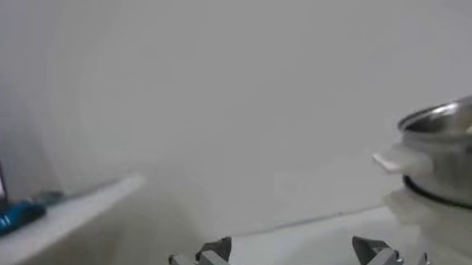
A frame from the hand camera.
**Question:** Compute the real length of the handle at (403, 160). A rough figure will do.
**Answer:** It's about 3 inches long.

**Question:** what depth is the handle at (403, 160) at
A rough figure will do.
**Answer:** Looks like 13 inches.

